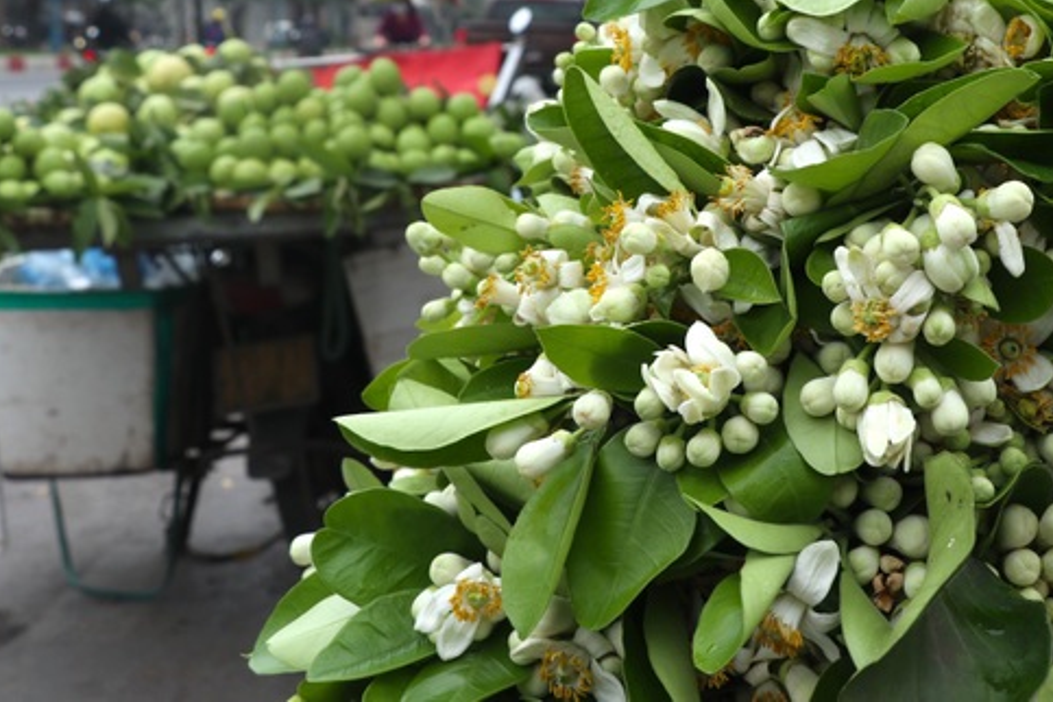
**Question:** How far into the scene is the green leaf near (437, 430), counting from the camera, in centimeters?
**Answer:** 73.6cm

